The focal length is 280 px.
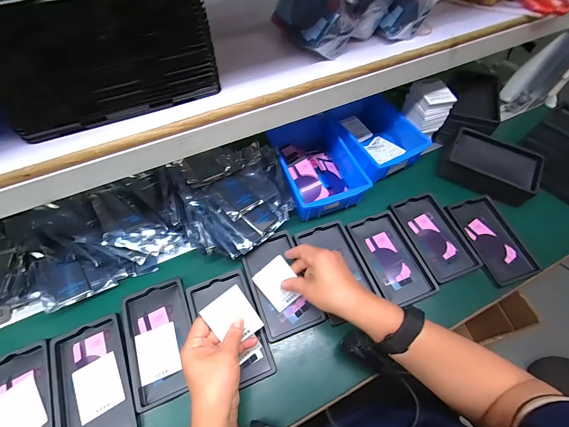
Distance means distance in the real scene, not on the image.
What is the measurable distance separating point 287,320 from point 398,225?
261 millimetres

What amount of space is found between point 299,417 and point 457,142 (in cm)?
55.8

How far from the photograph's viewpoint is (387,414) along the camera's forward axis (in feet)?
1.29

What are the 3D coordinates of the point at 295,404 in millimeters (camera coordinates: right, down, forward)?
(15, 268, 396)

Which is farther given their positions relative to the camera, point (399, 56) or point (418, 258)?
point (418, 258)

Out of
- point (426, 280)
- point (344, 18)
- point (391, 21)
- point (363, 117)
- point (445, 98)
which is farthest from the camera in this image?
point (363, 117)

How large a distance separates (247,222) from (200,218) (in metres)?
0.08

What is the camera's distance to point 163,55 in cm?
28.7

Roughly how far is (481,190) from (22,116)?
71.6cm

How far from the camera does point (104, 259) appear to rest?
1.471 ft

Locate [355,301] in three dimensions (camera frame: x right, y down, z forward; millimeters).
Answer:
(90, 111, 357)

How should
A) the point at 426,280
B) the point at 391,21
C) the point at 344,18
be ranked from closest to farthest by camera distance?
the point at 344,18
the point at 391,21
the point at 426,280

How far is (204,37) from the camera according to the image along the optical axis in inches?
11.57

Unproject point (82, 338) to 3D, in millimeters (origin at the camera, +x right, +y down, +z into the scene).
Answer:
(-298, 185, 415)

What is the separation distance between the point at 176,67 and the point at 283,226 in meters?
0.30

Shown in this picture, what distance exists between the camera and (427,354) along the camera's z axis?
13.30 inches

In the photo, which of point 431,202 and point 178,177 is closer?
point 178,177

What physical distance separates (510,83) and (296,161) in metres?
0.57

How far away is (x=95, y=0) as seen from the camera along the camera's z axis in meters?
0.23

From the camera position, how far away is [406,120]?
57.0 cm

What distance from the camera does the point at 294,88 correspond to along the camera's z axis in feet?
1.19

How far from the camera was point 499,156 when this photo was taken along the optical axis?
55.1 cm

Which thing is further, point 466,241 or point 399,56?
point 466,241
